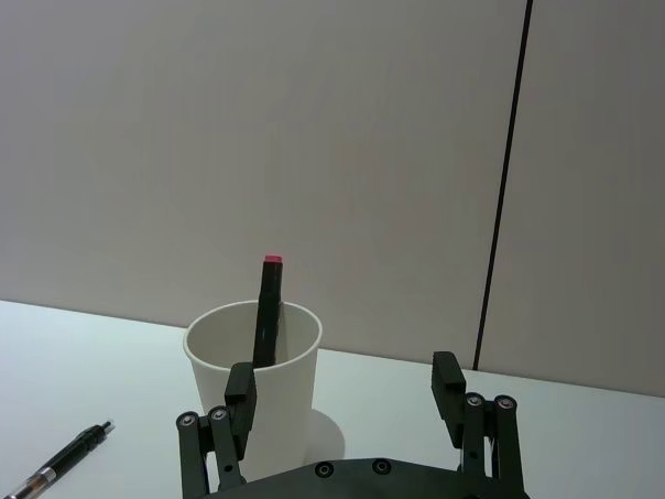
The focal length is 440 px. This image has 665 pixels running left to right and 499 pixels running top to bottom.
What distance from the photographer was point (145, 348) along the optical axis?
45.5 cm

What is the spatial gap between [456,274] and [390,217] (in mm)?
82

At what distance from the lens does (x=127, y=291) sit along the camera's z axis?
49.9cm

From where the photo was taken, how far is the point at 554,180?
35.6cm

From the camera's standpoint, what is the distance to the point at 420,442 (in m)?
0.341

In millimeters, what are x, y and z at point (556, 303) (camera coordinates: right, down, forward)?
(204, 49, 393)

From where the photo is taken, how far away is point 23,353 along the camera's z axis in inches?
17.59

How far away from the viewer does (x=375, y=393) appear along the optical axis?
0.398 meters

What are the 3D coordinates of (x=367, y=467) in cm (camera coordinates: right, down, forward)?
(0.8, 5.2, 10.3)

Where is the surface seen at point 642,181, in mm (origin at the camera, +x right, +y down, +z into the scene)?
(246, -54, 341)

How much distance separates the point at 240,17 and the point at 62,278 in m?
0.367

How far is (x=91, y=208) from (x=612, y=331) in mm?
536

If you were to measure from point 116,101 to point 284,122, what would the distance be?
0.566ft

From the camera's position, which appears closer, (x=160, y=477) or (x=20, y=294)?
(x=160, y=477)

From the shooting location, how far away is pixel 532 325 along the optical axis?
1.332 feet

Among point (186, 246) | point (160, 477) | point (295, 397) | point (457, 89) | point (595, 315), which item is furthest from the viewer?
point (186, 246)

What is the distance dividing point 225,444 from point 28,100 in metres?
0.467

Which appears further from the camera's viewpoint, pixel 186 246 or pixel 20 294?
pixel 20 294

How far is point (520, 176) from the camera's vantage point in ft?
1.185

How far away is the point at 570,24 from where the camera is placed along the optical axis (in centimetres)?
31.4

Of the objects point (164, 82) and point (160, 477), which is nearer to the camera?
point (160, 477)

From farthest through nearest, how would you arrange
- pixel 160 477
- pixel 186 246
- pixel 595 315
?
pixel 186 246 > pixel 595 315 > pixel 160 477

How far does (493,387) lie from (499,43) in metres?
0.292
